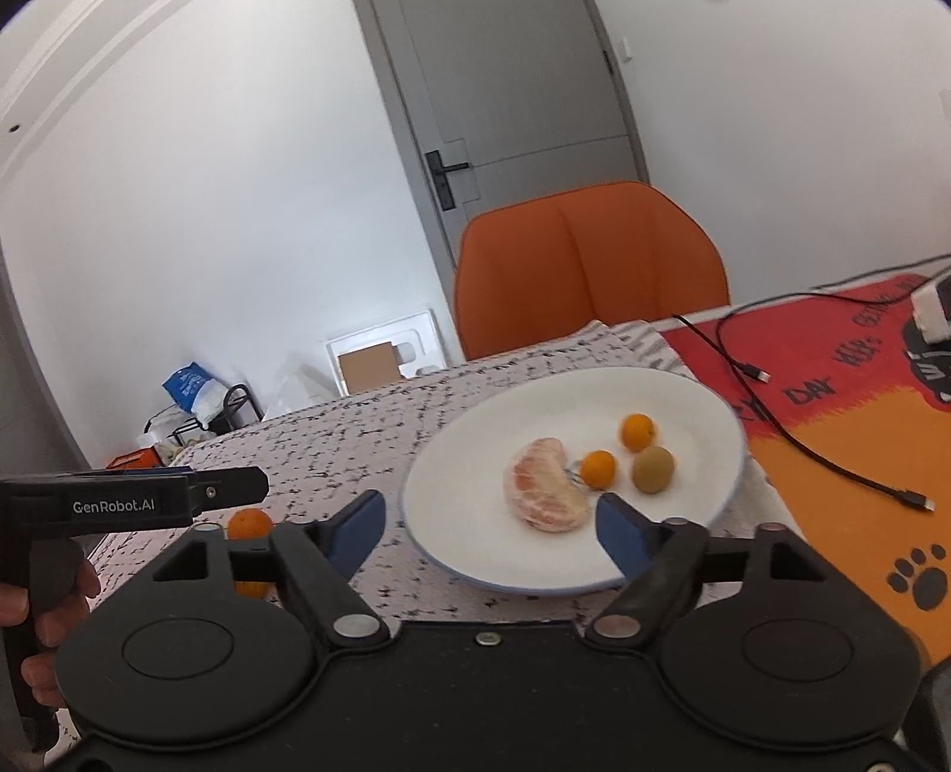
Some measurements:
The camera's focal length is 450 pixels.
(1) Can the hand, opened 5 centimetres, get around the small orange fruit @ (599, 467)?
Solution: yes
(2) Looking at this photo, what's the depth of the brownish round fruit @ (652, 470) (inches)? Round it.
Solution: 9 inches
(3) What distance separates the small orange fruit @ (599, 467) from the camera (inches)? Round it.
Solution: 10 inches
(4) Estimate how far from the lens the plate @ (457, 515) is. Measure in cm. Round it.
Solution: 27 centimetres
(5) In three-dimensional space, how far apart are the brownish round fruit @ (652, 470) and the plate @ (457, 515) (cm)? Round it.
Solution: 12 centimetres
